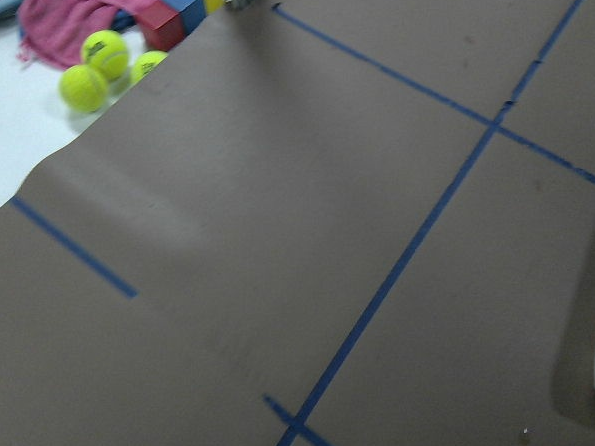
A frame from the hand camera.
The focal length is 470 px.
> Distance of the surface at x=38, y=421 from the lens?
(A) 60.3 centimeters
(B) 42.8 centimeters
B
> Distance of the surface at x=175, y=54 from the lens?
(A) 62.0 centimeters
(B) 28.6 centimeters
A
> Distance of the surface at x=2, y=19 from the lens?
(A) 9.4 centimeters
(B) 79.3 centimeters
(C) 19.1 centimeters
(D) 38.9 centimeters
B
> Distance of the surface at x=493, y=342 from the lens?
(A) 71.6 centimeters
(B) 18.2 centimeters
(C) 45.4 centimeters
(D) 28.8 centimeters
C
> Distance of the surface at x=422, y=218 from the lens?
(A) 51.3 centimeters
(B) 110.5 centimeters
A
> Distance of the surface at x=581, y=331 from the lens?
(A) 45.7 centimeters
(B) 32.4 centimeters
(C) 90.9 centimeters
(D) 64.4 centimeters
A
